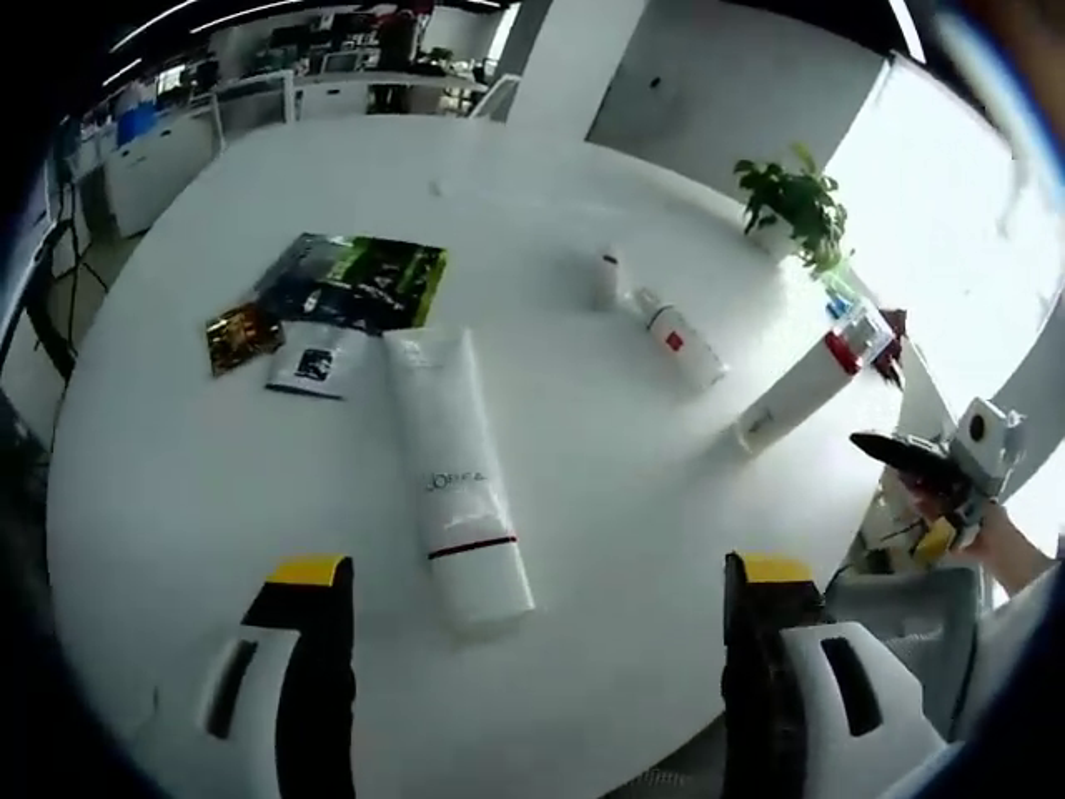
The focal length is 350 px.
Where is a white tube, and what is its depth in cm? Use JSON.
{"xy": [463, 516], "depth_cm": 14.8}
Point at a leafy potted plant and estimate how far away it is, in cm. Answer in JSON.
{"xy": [792, 212], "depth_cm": 63.4}
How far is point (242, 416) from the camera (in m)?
0.16
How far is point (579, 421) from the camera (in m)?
0.24
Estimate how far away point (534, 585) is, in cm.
16.6
